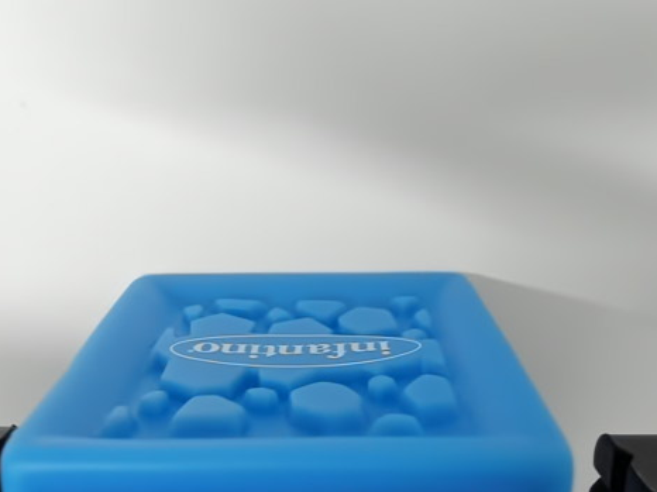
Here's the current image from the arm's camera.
> Which is at less depth: pixel (13, 182) or pixel (470, 420)?
pixel (470, 420)
> How far would I have to move to get from pixel (284, 130) to pixel (97, 305) in a straight line? In centimeters, please.
about 4.2cm
> ok so pixel (485, 432) and pixel (97, 305), which one is further away from the camera in this shot
pixel (97, 305)
> Say how far pixel (13, 182) is from pixel (485, 432). In centimeters, please.
about 8.2cm
> From where this photo was taken, how far away is pixel (284, 130)? In centimeters, please.
about 11.1cm
> What's the camera's distance to pixel (296, 3)? In centimeters, please.
about 10.6cm
